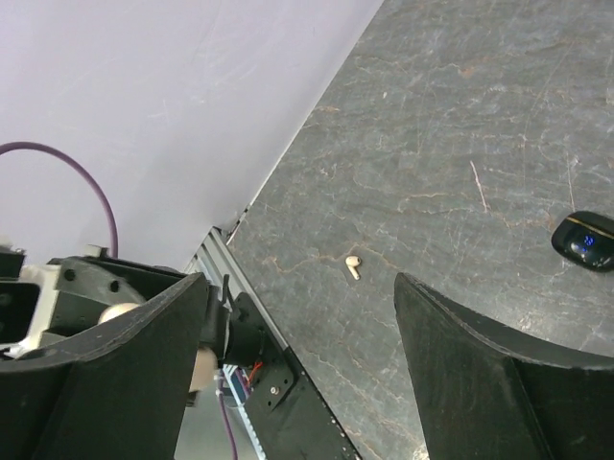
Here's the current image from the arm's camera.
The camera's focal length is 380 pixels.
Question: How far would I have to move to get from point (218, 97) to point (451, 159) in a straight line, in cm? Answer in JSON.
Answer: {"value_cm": 43.0}

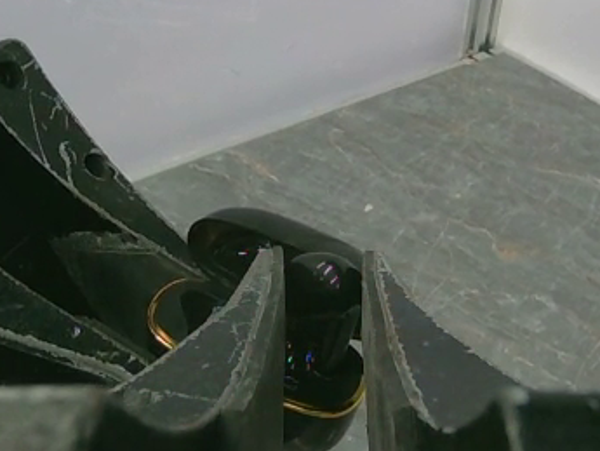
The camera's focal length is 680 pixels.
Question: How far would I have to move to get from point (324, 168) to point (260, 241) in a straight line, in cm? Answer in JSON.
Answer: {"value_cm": 49.7}

